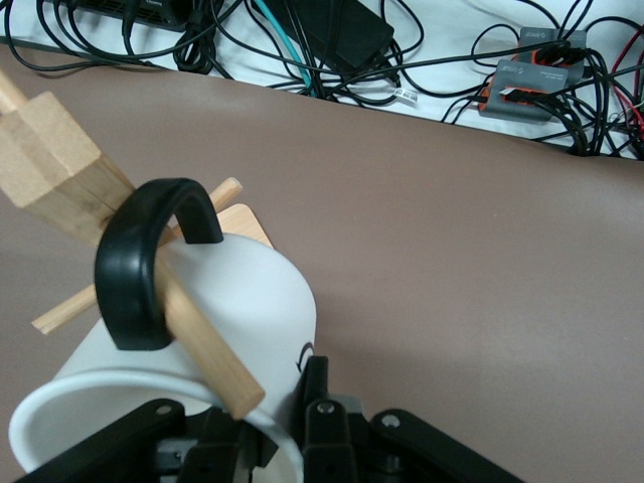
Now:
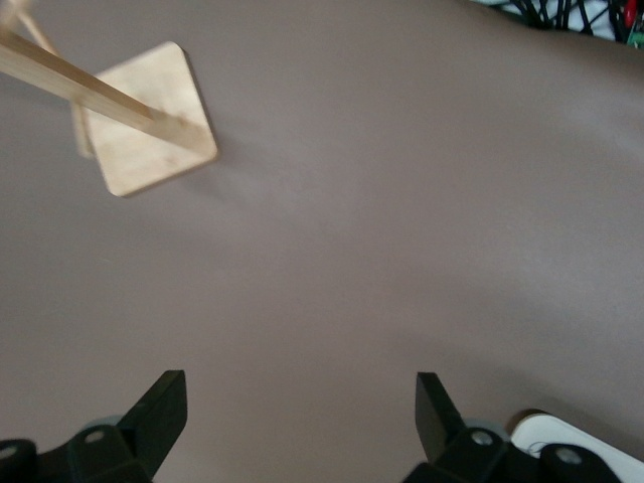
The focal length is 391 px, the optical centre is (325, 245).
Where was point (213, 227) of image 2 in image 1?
hidden
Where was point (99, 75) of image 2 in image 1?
hidden
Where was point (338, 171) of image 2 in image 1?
[450, 314]
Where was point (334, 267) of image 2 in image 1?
[474, 424]
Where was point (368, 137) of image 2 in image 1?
[470, 273]
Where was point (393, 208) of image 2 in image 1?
[515, 342]
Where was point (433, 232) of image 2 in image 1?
[559, 359]
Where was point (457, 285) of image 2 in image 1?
[601, 411]
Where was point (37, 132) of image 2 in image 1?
[57, 334]
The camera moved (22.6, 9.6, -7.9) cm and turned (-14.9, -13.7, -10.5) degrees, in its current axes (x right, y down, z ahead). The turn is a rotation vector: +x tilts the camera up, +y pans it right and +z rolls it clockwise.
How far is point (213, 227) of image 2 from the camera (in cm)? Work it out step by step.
In image 1: hidden, so can't triangulate
Estimated depth: about 51.8 cm
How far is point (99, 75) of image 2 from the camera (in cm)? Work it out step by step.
In image 1: hidden, so can't triangulate
Estimated depth: about 52.9 cm
